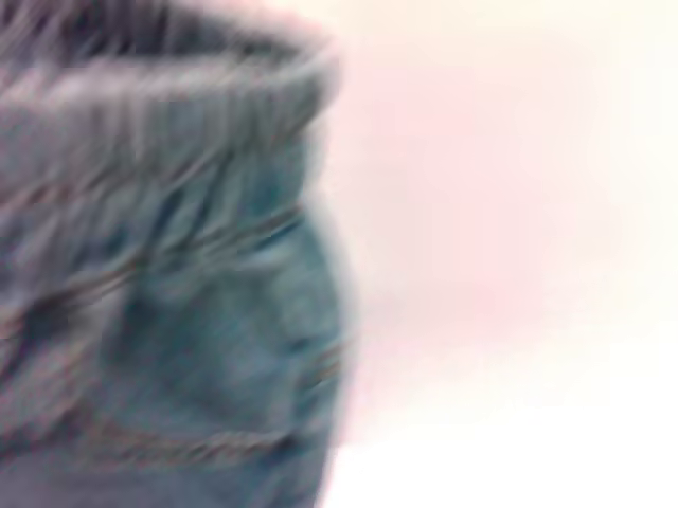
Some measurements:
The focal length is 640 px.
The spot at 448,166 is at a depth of 30cm.
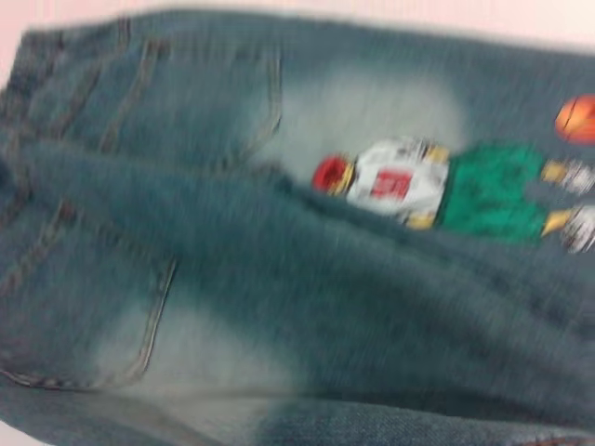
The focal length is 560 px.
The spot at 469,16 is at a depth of 38cm.
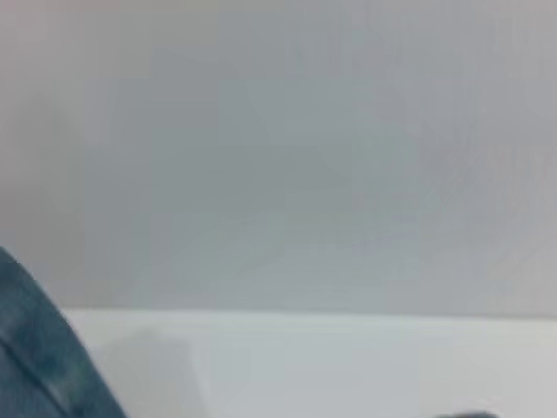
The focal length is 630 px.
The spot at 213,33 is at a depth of 27cm.
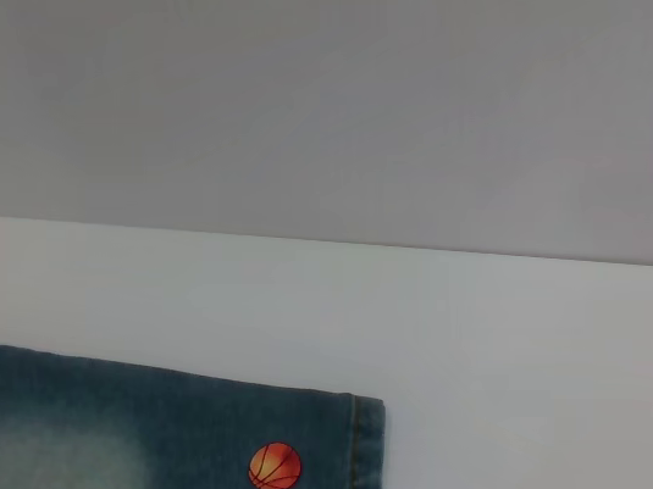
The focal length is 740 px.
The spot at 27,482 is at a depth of 38cm.
